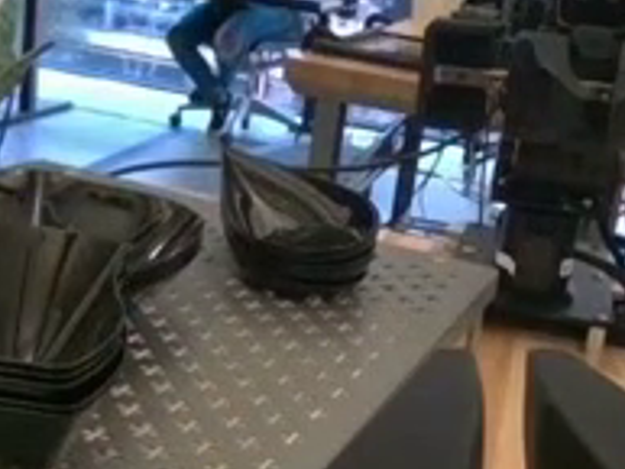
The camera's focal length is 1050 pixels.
The distance from the camera to the spot at <412, 299> is 37.5 centimeters.
From the viewpoint of this photo, the spot at <344, 8> is 437.9 centimeters away.
Relative to the camera, the spot at <260, 425> sits at a depth of 26.4 centimeters.
The distance between the lens and the spot at <270, 202> is 38.0 centimeters.
